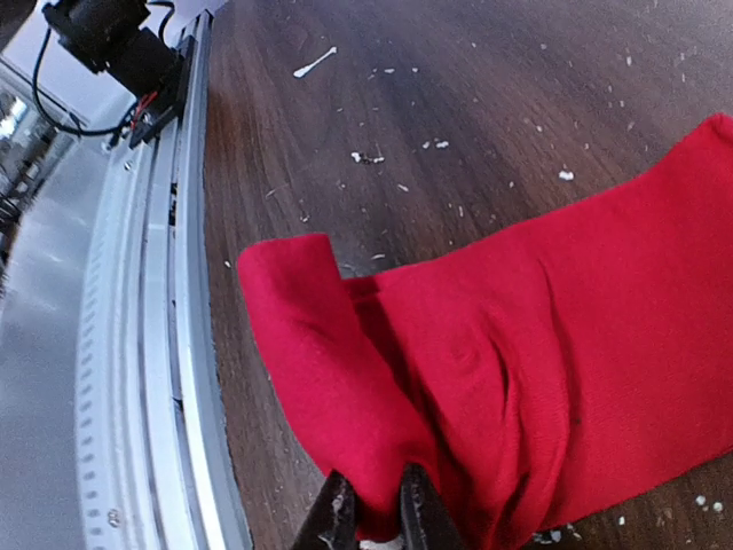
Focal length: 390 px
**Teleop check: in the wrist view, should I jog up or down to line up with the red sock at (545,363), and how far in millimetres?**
Up by 31 millimeters

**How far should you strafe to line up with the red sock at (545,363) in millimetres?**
Right by 41 millimeters

